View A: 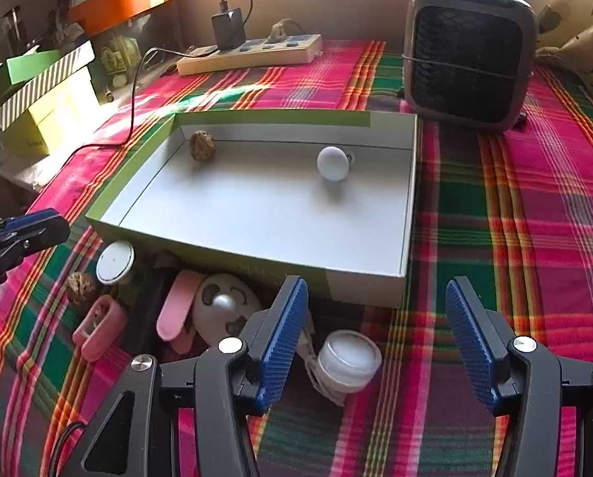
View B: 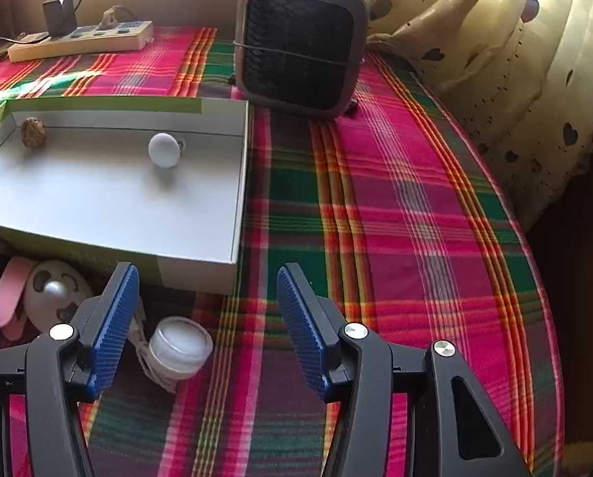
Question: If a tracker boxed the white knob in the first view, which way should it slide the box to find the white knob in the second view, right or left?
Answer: left

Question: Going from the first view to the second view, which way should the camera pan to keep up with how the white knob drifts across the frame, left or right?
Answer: left

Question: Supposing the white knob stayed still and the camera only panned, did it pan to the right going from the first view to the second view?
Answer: yes

